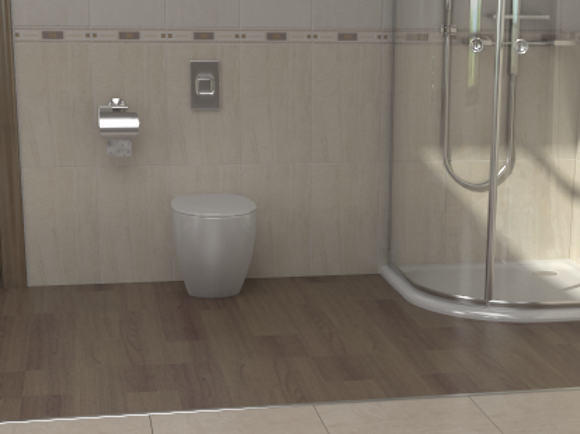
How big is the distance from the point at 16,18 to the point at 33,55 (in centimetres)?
15

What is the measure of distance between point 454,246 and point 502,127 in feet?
1.67

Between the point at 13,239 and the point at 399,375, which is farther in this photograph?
the point at 13,239

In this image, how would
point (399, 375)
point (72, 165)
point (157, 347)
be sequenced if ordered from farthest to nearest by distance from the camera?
point (72, 165)
point (157, 347)
point (399, 375)

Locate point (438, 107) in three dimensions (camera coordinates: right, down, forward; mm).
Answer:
(577, -422, 4839)

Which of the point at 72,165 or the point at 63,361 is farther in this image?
the point at 72,165

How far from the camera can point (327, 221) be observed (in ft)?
18.0

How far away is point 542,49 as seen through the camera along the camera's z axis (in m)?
4.60

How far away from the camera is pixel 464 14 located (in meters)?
4.69

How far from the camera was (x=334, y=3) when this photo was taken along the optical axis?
5317mm

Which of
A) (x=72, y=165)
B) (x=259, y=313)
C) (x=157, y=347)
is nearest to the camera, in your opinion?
(x=157, y=347)

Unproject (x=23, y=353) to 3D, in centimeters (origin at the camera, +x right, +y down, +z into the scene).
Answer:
(-93, 48, 437)

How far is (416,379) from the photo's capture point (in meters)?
4.06

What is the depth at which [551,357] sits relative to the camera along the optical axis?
14.1 ft

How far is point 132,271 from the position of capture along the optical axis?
212 inches

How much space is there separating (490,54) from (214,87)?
1240 mm

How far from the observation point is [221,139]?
5.35m

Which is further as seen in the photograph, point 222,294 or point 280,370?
point 222,294

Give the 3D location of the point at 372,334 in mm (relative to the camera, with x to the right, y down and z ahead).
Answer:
(307, 437, 4590)

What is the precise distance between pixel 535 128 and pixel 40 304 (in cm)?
207

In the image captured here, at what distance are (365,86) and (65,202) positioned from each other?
4.47 feet

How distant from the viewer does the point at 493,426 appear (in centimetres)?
362

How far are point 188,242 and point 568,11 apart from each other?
1.69 m
